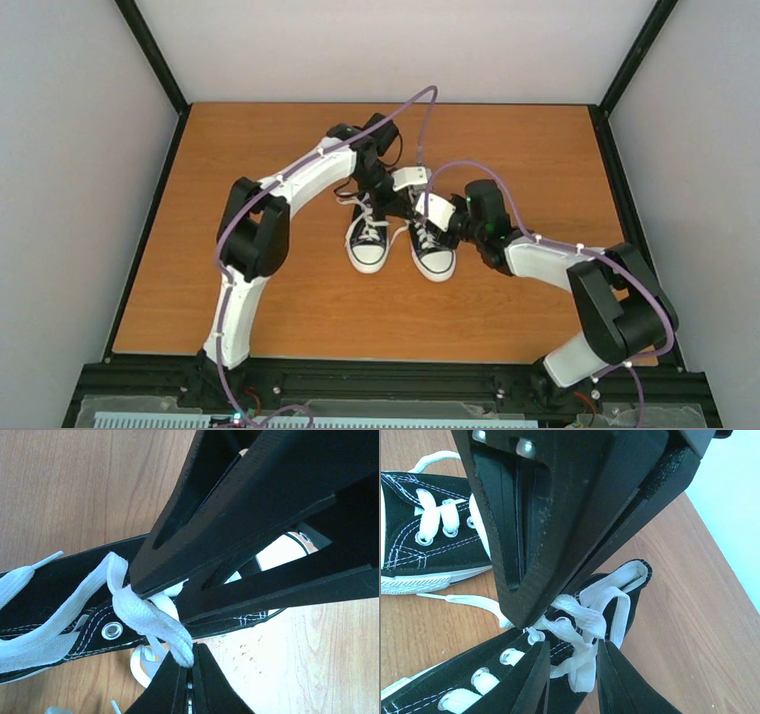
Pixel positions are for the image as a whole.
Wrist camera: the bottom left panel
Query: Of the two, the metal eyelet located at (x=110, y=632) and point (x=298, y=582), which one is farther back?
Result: The metal eyelet located at (x=110, y=632) is deeper.
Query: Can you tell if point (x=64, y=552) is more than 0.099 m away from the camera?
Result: yes
